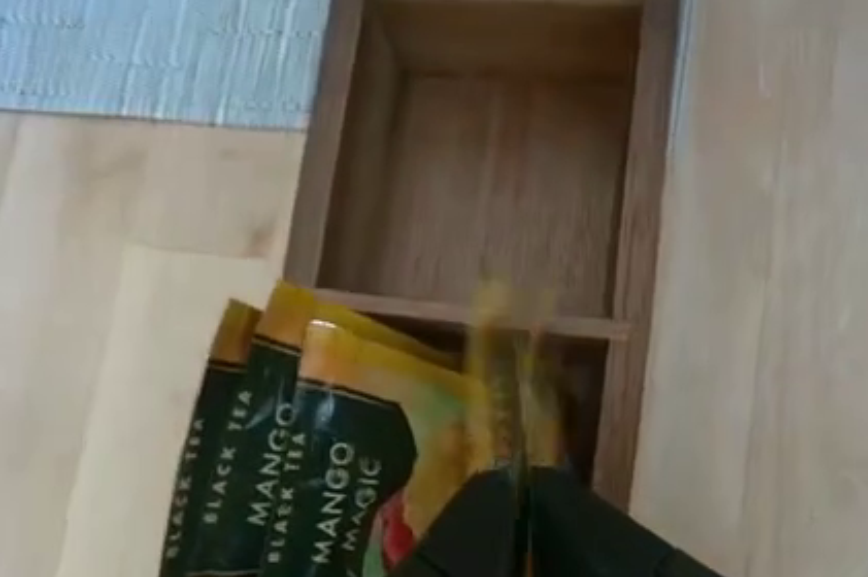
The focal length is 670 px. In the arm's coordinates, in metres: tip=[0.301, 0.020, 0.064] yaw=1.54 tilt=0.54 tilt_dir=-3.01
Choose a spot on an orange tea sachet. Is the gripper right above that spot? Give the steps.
Orange tea sachet: pixel (499, 374)
Going straight down, the gripper lands at: (515, 487)
Error right in the image ~ -0.003 m
Error up in the image ~ 0.022 m
Image right, in the arm's axes = (cos(yaw), sin(yaw)) = (cos(1.54), sin(1.54)) = (0.031, 1.000)
Image up, in the arm's axes = (-sin(yaw), cos(yaw)) = (-1.000, 0.031)
Move = error right * image right + error up * image up = -0.003 * (0.031, 1.000) + 0.022 * (-1.000, 0.031) = (-0.022, -0.002) m
New position = tip + move = (0.301, 0.020) + (-0.022, -0.002) = (0.279, 0.018) m
Distance to move = sqrt((-0.022)**2 + (-0.002)**2) = 0.022 m
Lined up (within 0.02 m)? 0.022 >= 0.02, so no
